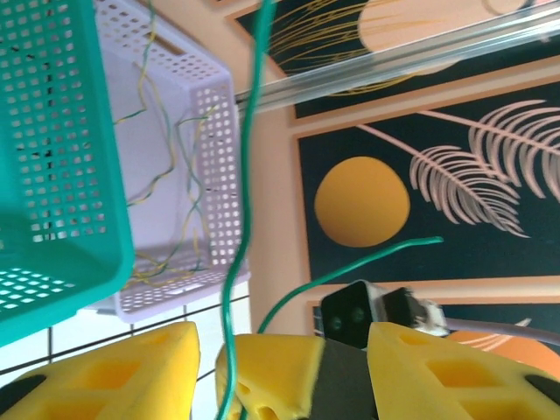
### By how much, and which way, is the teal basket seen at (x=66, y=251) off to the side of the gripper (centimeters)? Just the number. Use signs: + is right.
-19.1

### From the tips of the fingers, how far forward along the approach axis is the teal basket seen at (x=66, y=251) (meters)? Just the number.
0.188

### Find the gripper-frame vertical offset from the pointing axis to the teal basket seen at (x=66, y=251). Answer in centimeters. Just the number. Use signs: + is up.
-9.5

